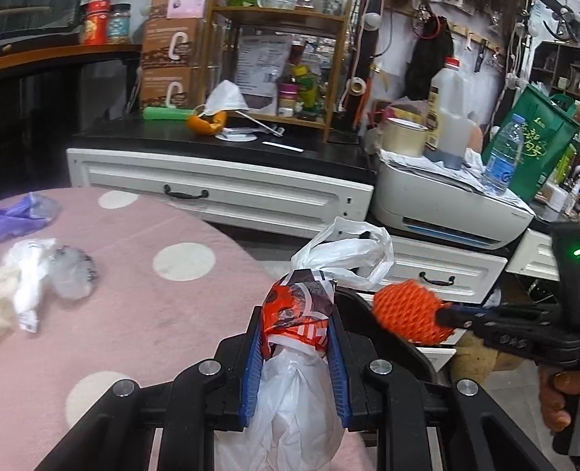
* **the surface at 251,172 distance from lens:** 567mm.
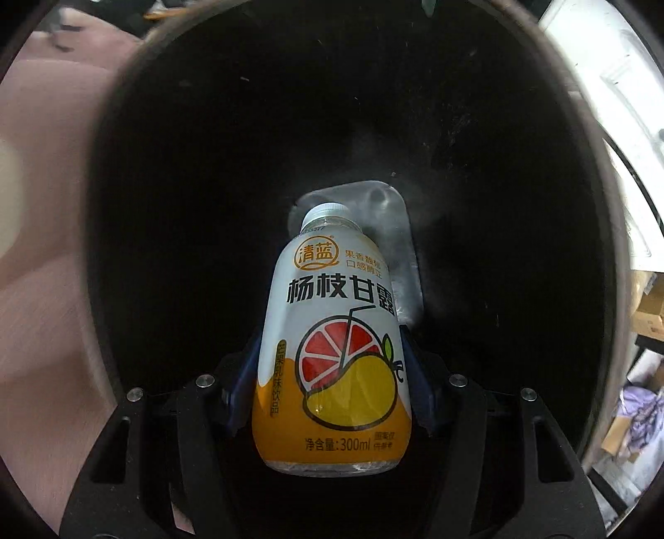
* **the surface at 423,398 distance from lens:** 66mm.
